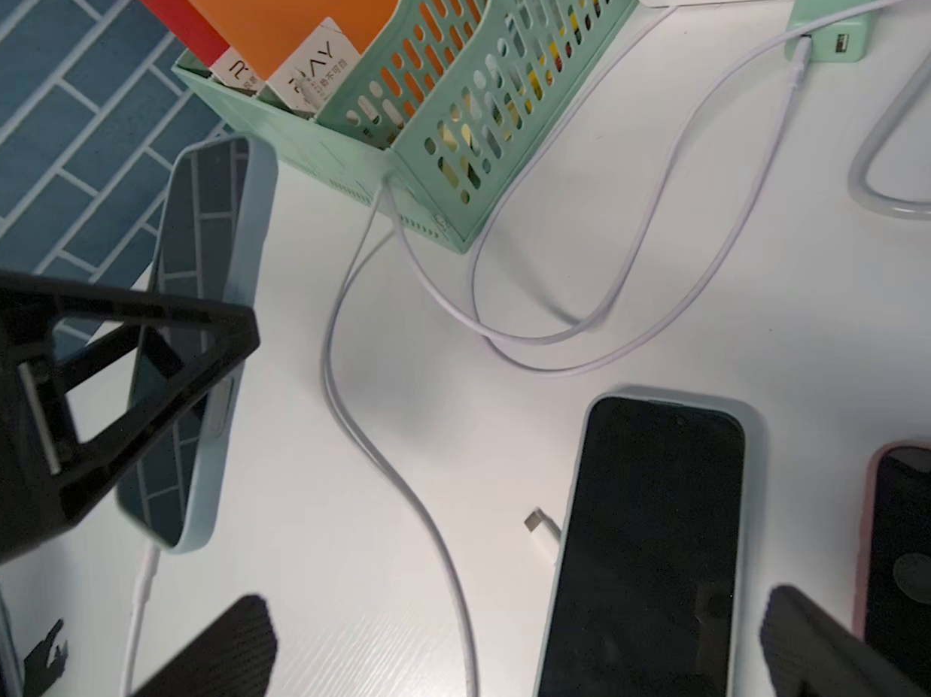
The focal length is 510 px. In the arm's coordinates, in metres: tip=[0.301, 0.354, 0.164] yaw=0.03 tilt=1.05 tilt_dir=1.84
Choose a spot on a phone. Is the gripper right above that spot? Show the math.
Phone: pixel (635, 675)
Spot straight below the gripper: (640, 631)
Offset right in the image ≈ -0.004 m
Offset up in the image ≈ -0.014 m
Image right, in the arm's axes = (cos(yaw), sin(yaw)) = (cos(0.03), sin(0.03)) = (1.000, 0.030)
Image up, in the arm's axes = (-sin(yaw), cos(yaw)) = (-0.030, 1.000)
Move = offset right * image right + offset up * image up = -0.004 * (1.000, 0.030) + (-0.014) * (-0.030, 1.000) = (-0.004, -0.014) m
Target = tip + move = (0.301, 0.354) + (-0.004, -0.014) = (0.297, 0.340) m
Distance to move = sqrt((-0.004)^2 + (-0.014)^2) = 0.015 m
Lined up (within 0.02 m)? 0.015 < 0.02, so yes
